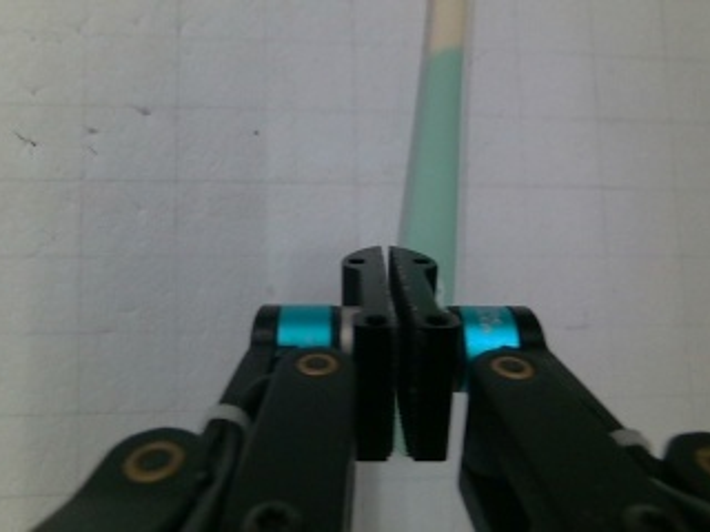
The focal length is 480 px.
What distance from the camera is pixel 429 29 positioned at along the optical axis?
0.137 m

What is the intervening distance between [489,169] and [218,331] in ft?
0.282

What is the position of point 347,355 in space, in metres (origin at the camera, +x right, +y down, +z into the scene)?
(-0.001, 0.013, 0.069)

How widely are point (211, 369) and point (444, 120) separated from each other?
92 mm

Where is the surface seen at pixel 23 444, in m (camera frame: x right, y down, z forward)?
(-0.082, 0.044, 0.115)

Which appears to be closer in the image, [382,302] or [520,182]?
[382,302]

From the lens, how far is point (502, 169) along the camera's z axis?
0.449 feet

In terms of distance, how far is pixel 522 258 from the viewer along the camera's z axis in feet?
0.446

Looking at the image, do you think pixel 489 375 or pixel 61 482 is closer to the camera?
pixel 489 375

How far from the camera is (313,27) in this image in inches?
5.21

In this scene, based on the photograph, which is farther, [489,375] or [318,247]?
[318,247]

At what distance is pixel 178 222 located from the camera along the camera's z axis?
0.406 feet

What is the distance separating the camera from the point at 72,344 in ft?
0.387

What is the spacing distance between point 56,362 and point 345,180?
0.087 m

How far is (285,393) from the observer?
6.2 centimetres

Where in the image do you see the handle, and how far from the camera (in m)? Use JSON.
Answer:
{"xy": [435, 176], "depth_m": 0.133}

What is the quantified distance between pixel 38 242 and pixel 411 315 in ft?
0.327

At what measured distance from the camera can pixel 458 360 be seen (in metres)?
0.075
